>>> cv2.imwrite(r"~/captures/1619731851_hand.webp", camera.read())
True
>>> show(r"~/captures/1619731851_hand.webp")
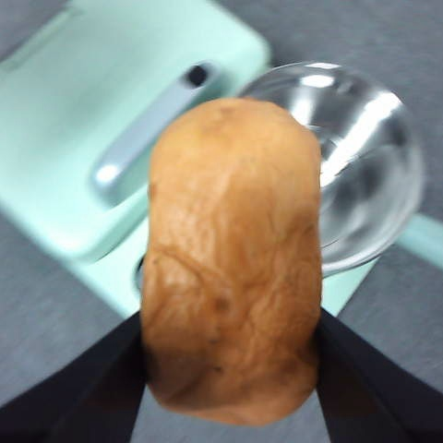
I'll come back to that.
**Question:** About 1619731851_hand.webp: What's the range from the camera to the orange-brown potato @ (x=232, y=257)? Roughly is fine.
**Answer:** 10 centimeters.

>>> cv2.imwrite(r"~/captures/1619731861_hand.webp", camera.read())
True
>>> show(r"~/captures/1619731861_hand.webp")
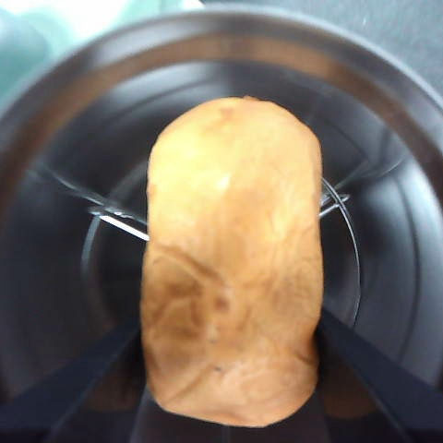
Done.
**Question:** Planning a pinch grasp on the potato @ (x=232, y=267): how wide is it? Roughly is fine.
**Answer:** 4 centimeters.

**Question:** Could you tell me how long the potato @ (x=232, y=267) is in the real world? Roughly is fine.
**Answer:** 8 centimeters.

